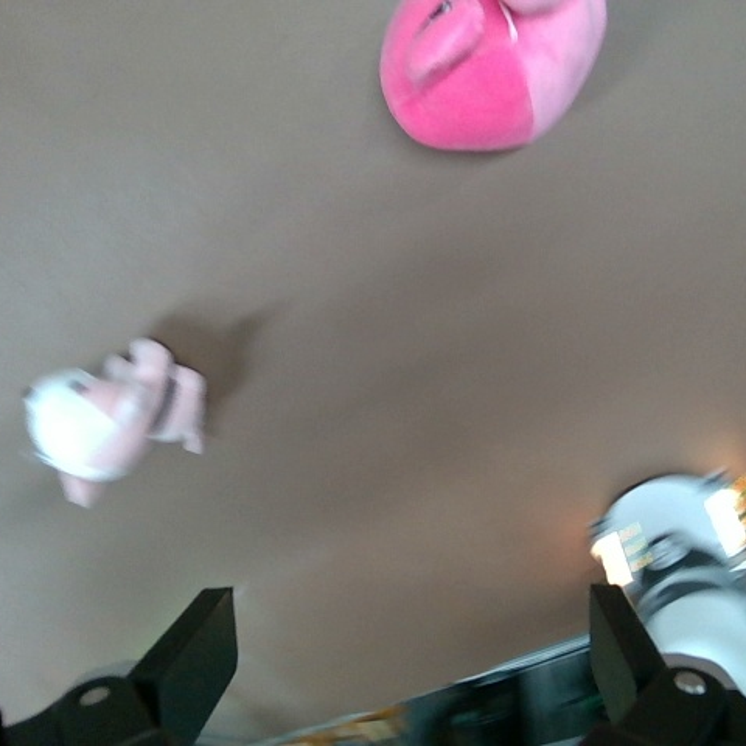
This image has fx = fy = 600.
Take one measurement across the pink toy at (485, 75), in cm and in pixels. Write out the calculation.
True span ≈ 16.8 cm
Endpoints: (381, 75), (586, 75)
Span in pixels = 586 - 381 = 205 px
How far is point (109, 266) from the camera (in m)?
0.675
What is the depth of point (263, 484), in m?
0.819
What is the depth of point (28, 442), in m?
0.805
